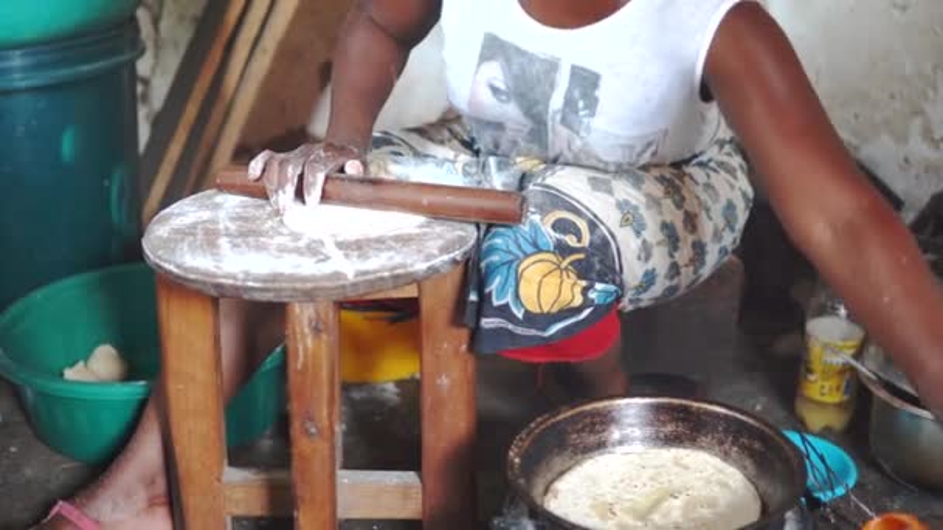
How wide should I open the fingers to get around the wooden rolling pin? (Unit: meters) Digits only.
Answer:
0.03
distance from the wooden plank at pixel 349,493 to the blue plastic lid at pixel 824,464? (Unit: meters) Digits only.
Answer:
0.54
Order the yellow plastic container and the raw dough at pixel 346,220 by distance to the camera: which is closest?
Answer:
raw dough
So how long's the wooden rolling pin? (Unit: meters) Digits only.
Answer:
0.32
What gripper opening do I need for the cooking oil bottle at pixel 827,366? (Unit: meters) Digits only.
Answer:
0.07
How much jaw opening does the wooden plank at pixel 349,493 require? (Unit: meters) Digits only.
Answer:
0.05
